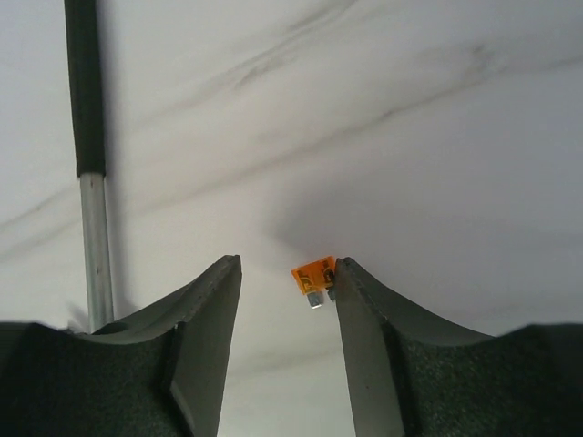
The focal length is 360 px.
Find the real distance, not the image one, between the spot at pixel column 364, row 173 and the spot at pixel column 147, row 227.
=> approximately 12.1 centimeters
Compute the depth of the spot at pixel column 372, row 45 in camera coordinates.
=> approximately 15.7 centimeters
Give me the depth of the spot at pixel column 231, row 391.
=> approximately 16.8 centimeters
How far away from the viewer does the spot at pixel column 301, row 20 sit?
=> approximately 17.1 centimeters
